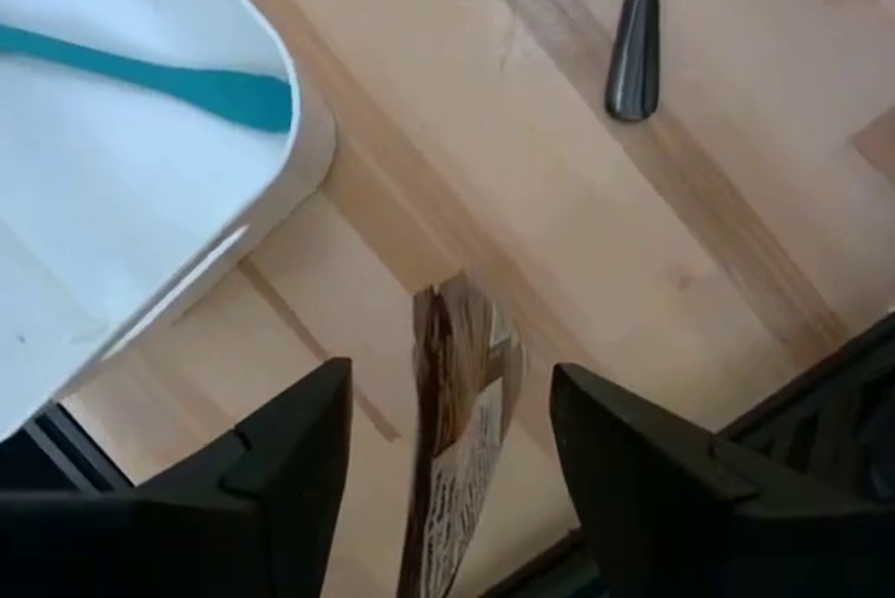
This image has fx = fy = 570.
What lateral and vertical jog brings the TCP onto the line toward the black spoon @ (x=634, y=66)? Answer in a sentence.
That's 66 mm right and 59 mm up.

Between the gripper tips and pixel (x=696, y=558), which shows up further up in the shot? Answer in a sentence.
In the shot, the gripper tips appear further up.

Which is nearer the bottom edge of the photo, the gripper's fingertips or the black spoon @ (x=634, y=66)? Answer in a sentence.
The gripper's fingertips are nearer the bottom of the photo than the black spoon @ (x=634, y=66).

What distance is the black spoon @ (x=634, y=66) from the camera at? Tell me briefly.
Roughly 186 mm from the viewpoint.

